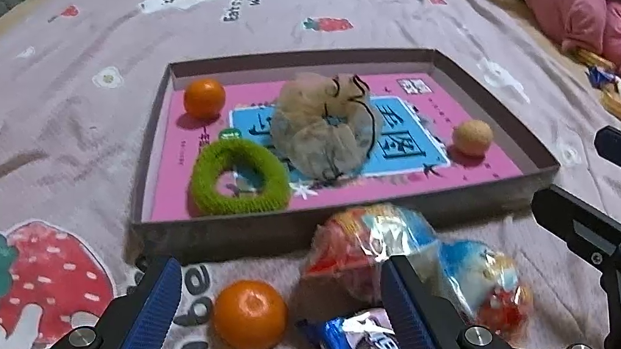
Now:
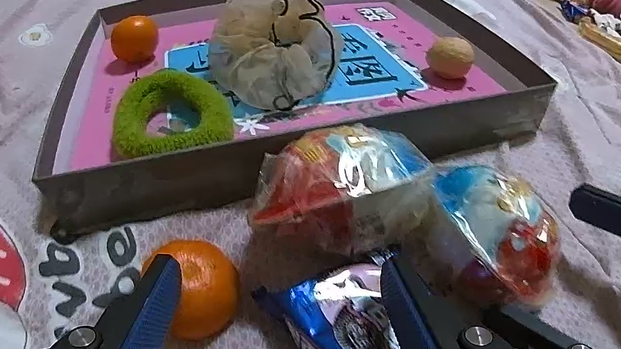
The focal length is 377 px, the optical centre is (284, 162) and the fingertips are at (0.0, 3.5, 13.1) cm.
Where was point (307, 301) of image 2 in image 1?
[337, 331]
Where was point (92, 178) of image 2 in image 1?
[175, 224]
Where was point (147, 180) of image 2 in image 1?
[220, 230]
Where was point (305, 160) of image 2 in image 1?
[345, 232]
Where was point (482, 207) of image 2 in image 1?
[471, 274]
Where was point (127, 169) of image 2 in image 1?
[205, 222]
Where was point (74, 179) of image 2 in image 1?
[161, 225]
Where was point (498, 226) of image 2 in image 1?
[481, 289]
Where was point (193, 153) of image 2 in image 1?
[260, 216]
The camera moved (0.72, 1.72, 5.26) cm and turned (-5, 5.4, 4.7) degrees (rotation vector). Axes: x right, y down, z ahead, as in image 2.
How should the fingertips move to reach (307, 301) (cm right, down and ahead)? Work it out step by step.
Same point in image 1: (337, 331)
Lens distortion: too large to triangulate
Depth ≈ 12.8 cm
Right of the camera ≈ 0.8 cm
Down from the camera ≈ 4.9 cm
From the fingertips = (right, down, depth) - fingertips = (0.8, 4.9, 12.8) - (0.0, 3.5, 13.1) = (0.8, 1.4, -0.3) cm
Between the fingers? maybe
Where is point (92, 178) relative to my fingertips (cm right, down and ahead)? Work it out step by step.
Same point in image 1: (175, 224)
Lens distortion: too large to triangulate
Depth ≈ 14.5 cm
Right of the camera ≈ -8.1 cm
Down from the camera ≈ 0.7 cm
From the fingertips = (right, down, depth) - fingertips = (-8.1, 0.7, 14.5) - (0.0, 3.5, 13.1) = (-8.1, -2.8, 1.4) cm
Between the fingers? no
